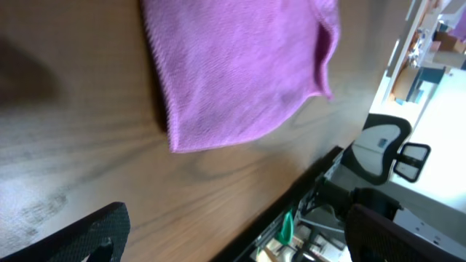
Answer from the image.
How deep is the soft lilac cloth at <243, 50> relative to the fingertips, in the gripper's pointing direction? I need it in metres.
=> 0.137 m
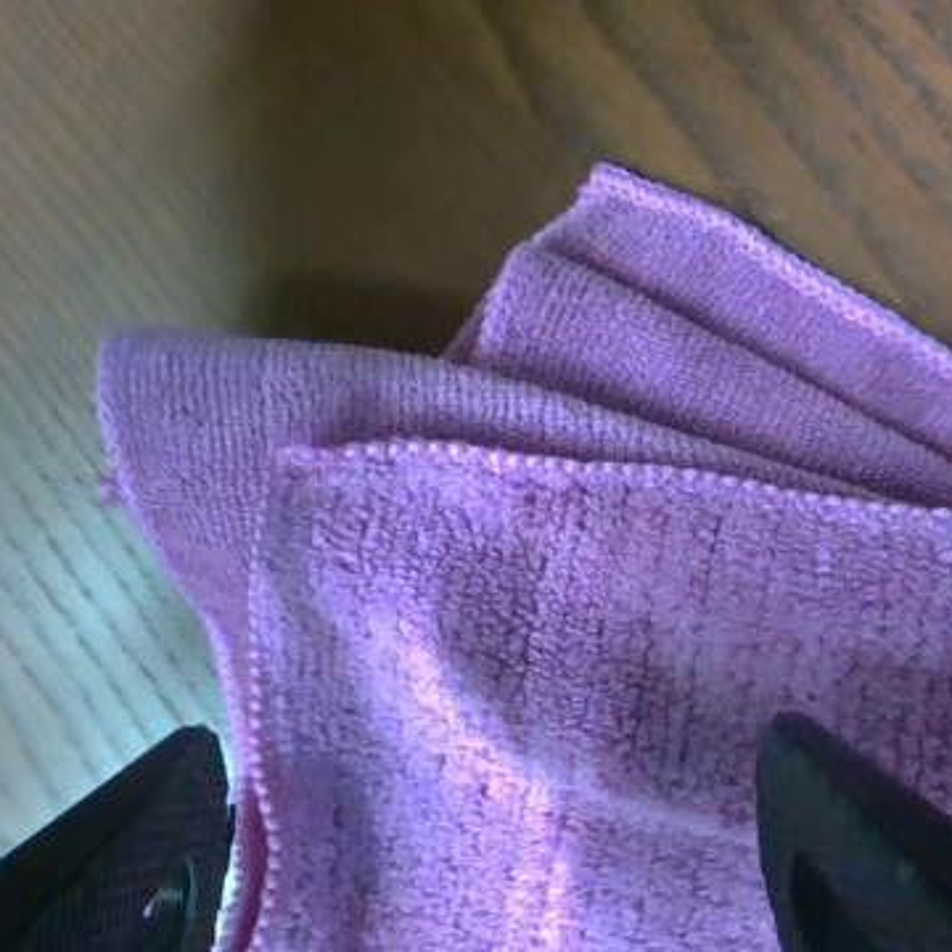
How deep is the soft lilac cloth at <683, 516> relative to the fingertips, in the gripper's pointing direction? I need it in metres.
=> 0.052 m
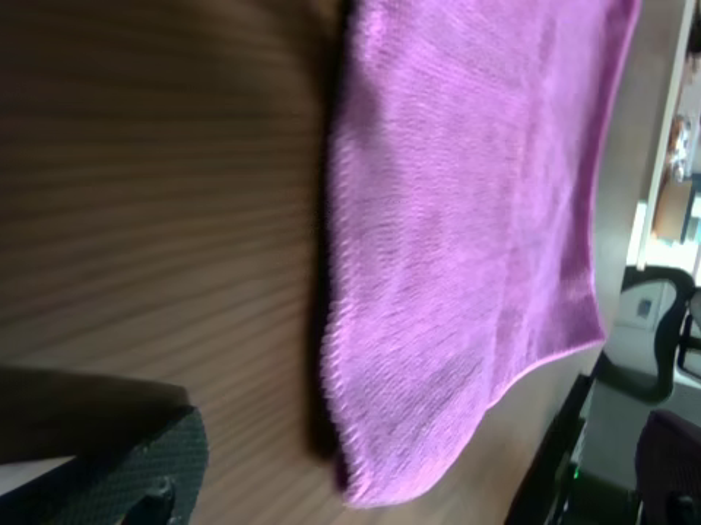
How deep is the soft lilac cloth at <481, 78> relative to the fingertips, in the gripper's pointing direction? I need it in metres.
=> 0.116 m
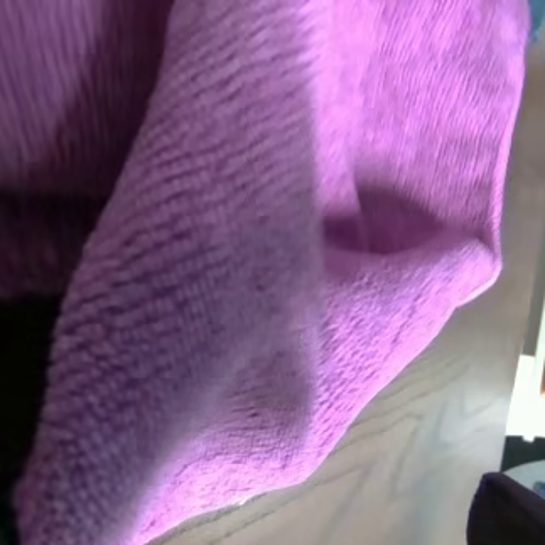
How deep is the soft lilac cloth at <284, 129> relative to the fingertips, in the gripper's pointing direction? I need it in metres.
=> 0.025 m
